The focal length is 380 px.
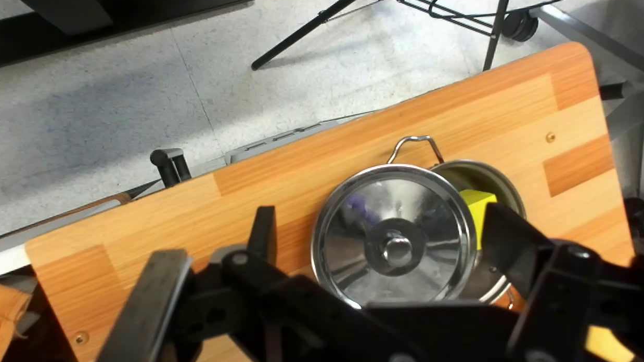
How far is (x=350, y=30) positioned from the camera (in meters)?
0.842

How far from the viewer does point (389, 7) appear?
0.860m

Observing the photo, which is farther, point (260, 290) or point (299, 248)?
point (299, 248)

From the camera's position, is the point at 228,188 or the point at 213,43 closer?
the point at 228,188

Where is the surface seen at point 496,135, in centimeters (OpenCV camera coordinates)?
(12.7, -3.3, 27.7)

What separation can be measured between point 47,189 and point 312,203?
0.688m

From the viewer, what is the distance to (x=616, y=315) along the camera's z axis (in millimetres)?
105

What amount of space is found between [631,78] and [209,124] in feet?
3.231

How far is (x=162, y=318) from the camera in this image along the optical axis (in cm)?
8.4

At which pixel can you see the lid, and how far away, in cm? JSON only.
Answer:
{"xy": [388, 200], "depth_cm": 22.8}

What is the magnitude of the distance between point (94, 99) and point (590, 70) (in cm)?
77.0

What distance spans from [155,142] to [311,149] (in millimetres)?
606

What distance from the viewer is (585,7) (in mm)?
1006

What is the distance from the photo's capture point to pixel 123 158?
0.741 metres

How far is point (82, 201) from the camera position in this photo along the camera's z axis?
72.7 centimetres

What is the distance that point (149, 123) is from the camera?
29.45 inches

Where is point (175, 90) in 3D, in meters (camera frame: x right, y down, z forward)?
(-0.292, -0.181, 0.757)

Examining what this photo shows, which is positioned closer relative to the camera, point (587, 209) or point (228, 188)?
point (228, 188)
